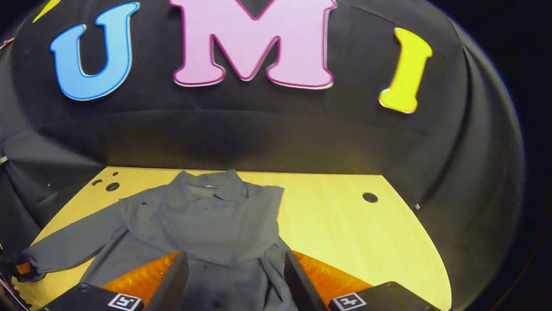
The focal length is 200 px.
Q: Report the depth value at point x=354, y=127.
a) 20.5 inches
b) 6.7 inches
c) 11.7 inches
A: a) 20.5 inches
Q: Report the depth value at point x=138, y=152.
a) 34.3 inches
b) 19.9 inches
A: b) 19.9 inches
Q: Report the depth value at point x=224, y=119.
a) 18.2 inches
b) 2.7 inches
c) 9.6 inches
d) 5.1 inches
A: a) 18.2 inches
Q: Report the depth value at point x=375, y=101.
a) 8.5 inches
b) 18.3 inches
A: b) 18.3 inches
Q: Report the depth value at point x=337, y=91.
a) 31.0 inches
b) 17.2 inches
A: b) 17.2 inches
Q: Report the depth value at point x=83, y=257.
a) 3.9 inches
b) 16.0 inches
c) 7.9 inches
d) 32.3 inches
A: c) 7.9 inches
